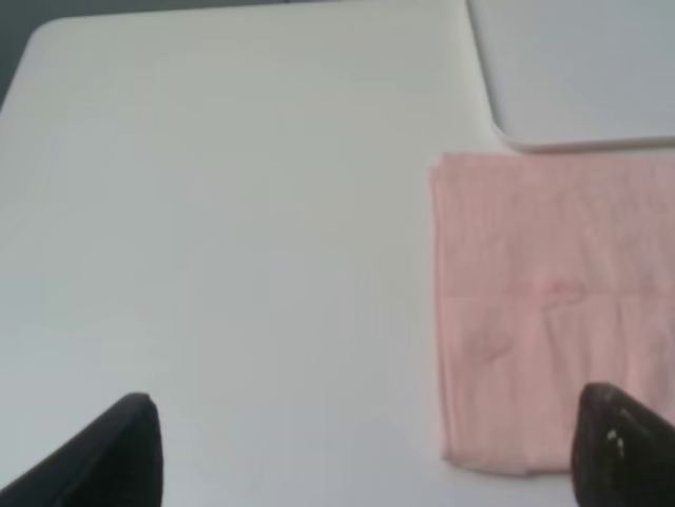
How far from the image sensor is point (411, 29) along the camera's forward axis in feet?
2.039

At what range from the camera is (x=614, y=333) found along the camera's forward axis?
1.337 ft

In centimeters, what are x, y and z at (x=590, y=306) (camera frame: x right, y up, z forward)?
(16.5, -3.6, 42.0)

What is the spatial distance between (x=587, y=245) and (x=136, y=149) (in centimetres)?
35.8

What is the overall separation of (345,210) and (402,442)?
0.595ft

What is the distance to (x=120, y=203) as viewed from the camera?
0.493 m

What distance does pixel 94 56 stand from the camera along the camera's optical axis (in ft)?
1.977

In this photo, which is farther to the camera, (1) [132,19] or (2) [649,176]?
(1) [132,19]

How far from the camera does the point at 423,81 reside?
0.575m

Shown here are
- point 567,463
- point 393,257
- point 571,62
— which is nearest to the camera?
point 567,463

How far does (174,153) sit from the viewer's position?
52.5cm

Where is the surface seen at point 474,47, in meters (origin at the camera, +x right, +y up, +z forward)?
(0.126, 0.188, 0.593)

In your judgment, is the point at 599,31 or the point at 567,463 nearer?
the point at 567,463

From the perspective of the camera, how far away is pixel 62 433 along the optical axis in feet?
1.263

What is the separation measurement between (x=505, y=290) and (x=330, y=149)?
187 mm

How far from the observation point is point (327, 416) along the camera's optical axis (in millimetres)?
387

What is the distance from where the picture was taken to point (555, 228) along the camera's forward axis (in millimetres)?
465

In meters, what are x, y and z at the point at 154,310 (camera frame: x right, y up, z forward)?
(-0.123, -0.039, 0.435)

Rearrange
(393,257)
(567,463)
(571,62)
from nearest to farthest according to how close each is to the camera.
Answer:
(567,463)
(393,257)
(571,62)

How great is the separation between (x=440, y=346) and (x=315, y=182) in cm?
16.9

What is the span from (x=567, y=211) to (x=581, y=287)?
0.070 m

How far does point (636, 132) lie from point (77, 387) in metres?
0.463

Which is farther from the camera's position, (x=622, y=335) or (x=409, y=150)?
(x=409, y=150)
